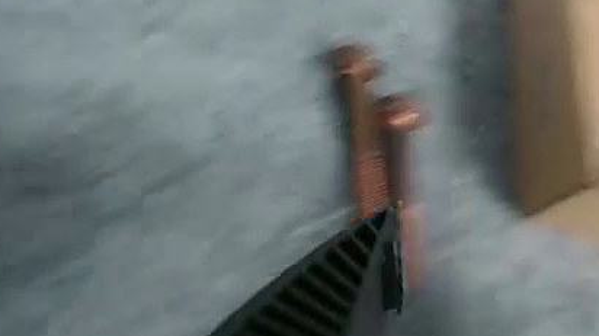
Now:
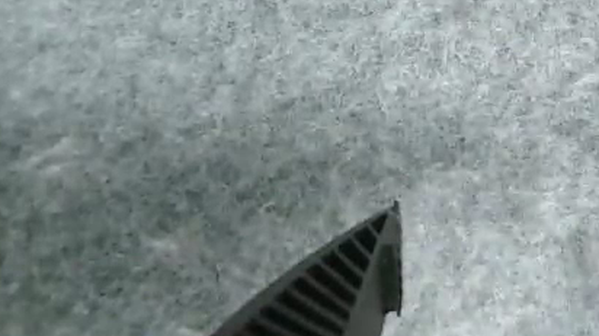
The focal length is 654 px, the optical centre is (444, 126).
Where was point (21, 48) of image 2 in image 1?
out of view
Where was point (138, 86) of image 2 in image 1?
out of view
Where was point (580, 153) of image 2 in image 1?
hidden
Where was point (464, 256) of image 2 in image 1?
out of view
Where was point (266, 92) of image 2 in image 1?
out of view
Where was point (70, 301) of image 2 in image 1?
out of view
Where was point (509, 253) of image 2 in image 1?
out of view
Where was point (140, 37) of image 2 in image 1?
out of view
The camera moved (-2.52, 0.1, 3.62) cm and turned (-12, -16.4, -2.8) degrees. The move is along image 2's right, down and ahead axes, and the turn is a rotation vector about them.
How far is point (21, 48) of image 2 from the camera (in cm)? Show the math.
Same point in image 1: out of view, so can't triangulate
Depth by eye ~ 15.6 cm
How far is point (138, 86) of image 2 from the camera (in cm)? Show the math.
Same point in image 1: out of view, so can't triangulate
Depth by eye ~ 16.0 cm
